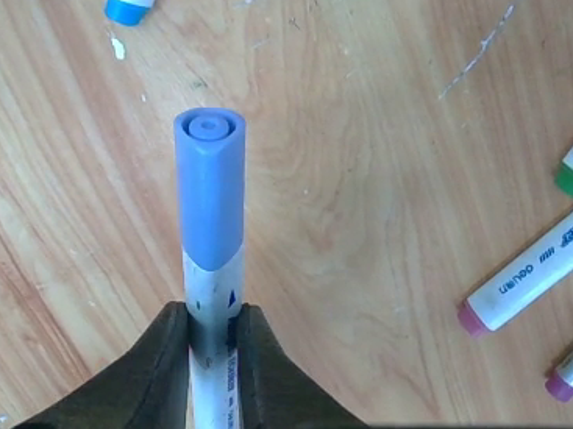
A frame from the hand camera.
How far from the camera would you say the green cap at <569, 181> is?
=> The depth is 6.7 inches.
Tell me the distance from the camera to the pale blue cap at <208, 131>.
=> Maybe 3.9 inches.
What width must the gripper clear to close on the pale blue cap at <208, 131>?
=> Around 0.5 inches, I'd say.
